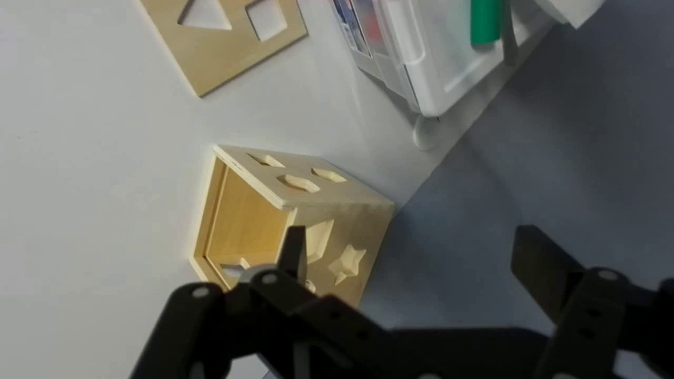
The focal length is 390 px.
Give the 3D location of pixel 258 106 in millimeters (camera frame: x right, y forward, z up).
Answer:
(-84, 403, 89)

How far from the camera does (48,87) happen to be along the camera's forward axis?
0.292 m

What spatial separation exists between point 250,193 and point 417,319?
1.203 feet

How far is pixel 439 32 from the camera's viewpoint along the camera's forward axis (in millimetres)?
353

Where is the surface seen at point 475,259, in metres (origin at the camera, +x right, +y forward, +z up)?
(0.210, 0.597, -0.106)

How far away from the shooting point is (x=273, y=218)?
475 millimetres

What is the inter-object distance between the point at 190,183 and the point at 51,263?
5.35 inches

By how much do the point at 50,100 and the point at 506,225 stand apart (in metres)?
0.562

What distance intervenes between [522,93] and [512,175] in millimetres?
135

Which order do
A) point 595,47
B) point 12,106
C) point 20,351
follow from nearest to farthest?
point 12,106 < point 20,351 < point 595,47

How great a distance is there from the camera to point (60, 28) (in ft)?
0.925

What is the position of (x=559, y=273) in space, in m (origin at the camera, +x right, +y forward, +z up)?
(0.072, 0.127, -0.027)

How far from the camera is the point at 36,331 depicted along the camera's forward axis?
362 millimetres

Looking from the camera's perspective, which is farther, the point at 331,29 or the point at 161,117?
the point at 331,29

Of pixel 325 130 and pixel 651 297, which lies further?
pixel 325 130

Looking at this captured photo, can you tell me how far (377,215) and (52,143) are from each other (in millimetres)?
283

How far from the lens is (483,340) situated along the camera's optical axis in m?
0.092

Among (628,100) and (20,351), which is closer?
(20,351)

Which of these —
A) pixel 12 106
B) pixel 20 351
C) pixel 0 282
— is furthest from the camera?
pixel 20 351

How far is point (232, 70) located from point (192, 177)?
0.114 m

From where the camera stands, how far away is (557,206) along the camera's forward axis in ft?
1.761

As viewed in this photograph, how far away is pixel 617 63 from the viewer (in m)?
0.533

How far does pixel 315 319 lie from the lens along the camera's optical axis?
9.0 centimetres
